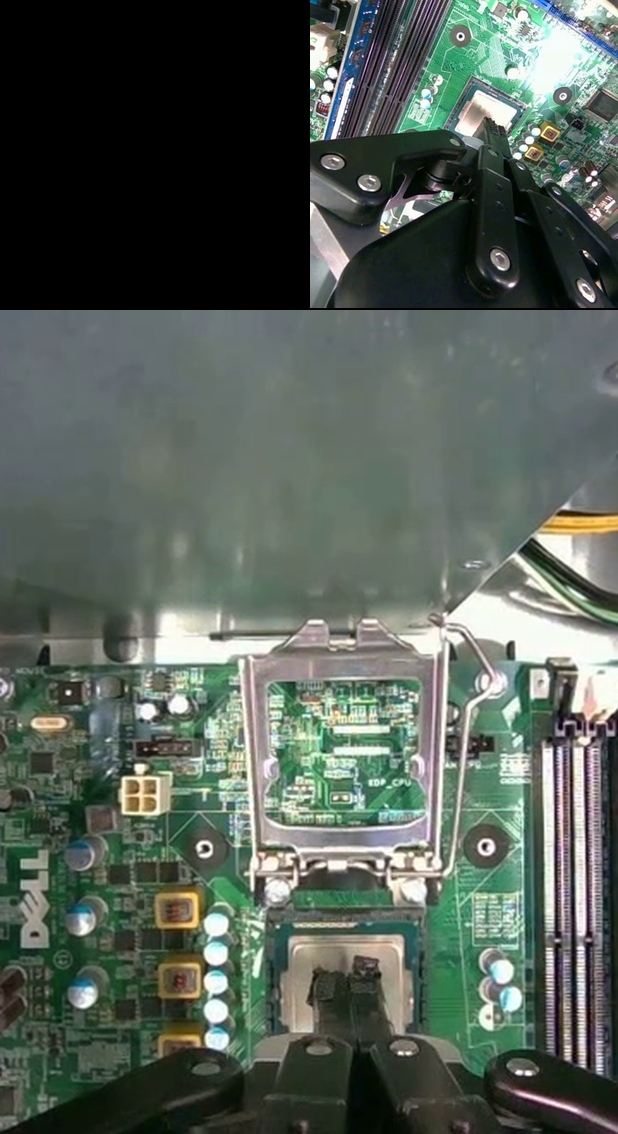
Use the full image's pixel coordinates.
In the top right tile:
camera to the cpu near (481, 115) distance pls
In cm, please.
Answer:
16.7
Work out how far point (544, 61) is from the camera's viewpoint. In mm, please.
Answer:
152
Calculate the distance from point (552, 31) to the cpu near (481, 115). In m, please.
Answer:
0.065
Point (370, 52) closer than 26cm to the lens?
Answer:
yep
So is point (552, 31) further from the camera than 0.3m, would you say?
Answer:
nope
